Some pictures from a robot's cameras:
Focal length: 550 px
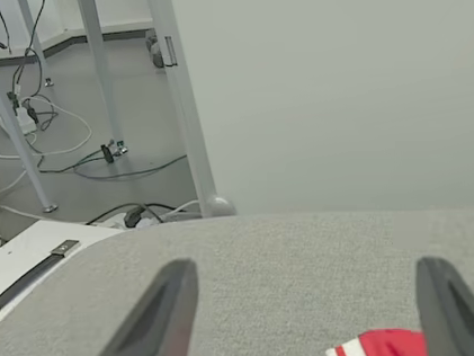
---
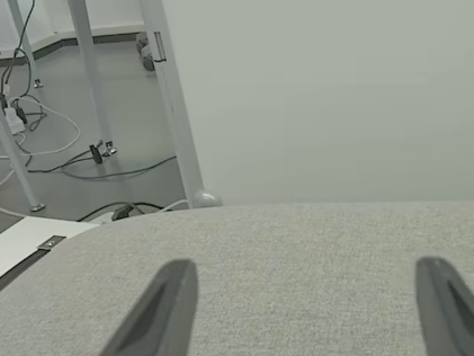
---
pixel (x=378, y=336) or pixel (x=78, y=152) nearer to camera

Pixel (x=378, y=336).

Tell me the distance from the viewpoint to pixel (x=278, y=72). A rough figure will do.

643 mm.

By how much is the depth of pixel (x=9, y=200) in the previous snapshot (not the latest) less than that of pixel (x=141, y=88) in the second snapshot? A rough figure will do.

803 mm.

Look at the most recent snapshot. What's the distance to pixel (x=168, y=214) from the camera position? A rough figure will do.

489 mm.

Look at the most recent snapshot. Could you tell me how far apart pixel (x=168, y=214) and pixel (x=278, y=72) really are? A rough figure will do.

242 mm.

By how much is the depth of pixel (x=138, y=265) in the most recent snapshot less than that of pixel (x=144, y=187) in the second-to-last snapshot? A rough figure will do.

1049 mm.

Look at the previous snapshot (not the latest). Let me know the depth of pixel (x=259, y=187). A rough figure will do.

719 mm.

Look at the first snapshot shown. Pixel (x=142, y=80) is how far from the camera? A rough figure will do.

2361 mm.

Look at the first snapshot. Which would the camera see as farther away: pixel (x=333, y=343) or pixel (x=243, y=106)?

Pixel (x=243, y=106).

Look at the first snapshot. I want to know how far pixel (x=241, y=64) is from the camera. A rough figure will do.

648 mm.

